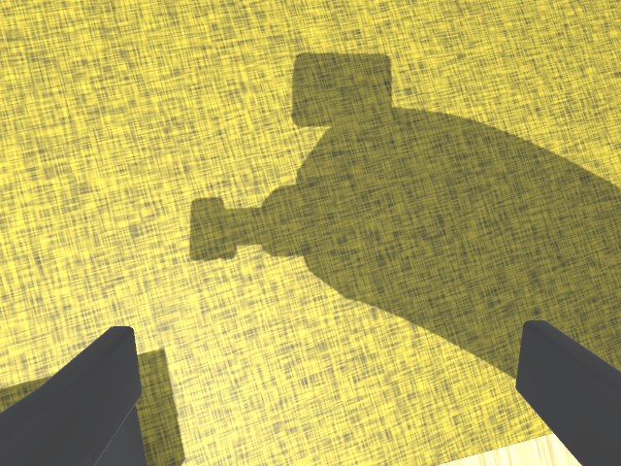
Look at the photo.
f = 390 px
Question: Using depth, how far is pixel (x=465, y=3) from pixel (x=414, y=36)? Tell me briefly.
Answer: Somewhere around 5 cm.

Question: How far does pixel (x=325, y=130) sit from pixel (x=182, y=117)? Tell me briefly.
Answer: Roughly 8 cm.

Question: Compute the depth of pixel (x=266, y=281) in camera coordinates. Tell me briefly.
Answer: Somewhere near 22 cm.

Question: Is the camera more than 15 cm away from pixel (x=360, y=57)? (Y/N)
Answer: Y

